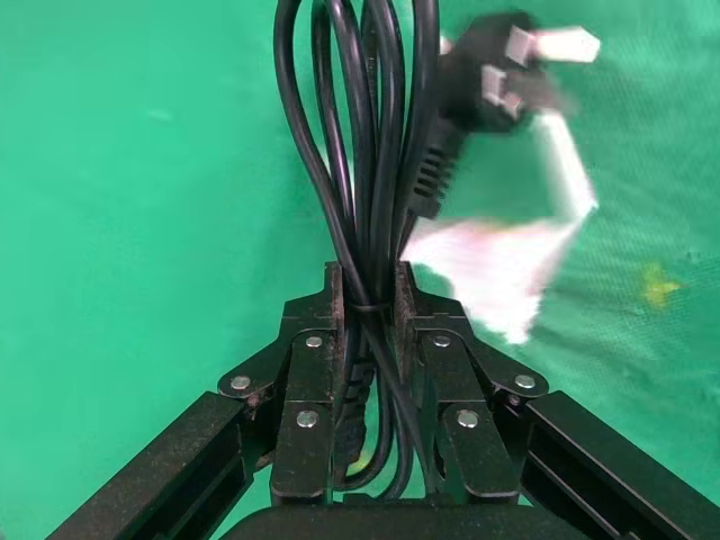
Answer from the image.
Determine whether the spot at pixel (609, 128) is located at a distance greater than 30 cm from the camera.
no
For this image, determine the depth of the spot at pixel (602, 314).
17.2 cm
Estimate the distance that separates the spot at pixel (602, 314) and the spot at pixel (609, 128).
6.2 cm
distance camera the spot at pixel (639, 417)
17.5 cm
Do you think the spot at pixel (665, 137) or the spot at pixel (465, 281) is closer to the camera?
the spot at pixel (665, 137)
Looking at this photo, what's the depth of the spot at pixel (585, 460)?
9.1 cm
